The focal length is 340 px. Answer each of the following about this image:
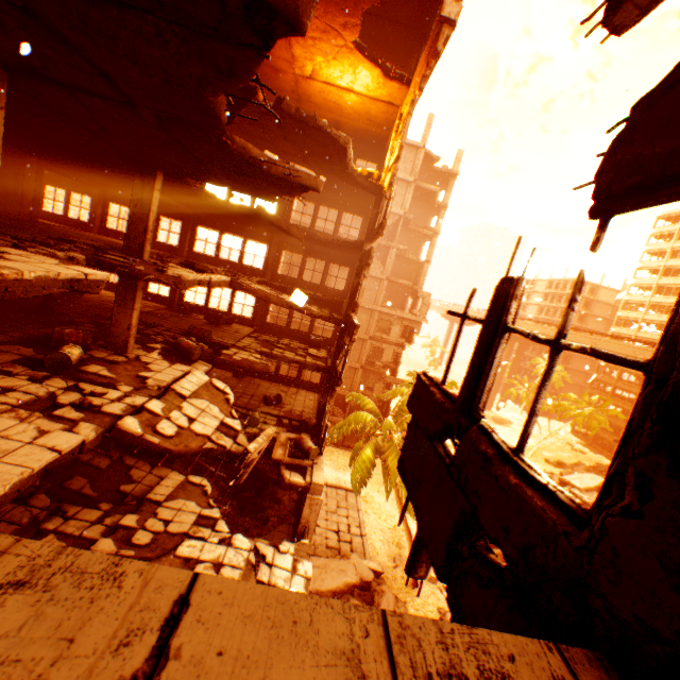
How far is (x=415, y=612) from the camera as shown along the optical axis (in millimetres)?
18953

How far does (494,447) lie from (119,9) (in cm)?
478

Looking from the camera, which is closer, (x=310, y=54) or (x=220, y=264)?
(x=310, y=54)

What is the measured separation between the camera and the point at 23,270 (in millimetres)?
4156

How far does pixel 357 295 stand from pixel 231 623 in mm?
14667

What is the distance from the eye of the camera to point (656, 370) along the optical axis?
4.28ft

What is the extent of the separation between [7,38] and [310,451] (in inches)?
466

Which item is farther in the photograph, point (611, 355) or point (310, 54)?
point (310, 54)

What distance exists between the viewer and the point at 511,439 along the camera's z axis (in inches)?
2451

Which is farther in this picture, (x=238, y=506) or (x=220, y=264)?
(x=220, y=264)

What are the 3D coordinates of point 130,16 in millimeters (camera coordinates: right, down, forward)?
(-1893, -2918, 3066)

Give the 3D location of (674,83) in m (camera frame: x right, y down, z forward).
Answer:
(1.53, -1.17, 1.55)

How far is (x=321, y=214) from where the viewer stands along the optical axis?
42.0 metres

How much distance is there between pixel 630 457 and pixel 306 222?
33.4m

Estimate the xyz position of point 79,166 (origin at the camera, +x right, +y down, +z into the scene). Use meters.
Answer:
(-10.26, -6.83, 13.38)

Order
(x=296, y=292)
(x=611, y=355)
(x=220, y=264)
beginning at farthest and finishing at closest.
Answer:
(x=220, y=264) → (x=296, y=292) → (x=611, y=355)

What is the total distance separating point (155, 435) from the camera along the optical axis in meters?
7.32

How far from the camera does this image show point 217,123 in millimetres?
5016

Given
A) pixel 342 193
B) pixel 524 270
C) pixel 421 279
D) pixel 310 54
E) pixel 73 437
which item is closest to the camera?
pixel 524 270

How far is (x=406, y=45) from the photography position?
15.0 meters

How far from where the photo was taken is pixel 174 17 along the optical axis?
2895mm

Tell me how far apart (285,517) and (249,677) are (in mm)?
15054

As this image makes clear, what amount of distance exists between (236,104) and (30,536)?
978 centimetres
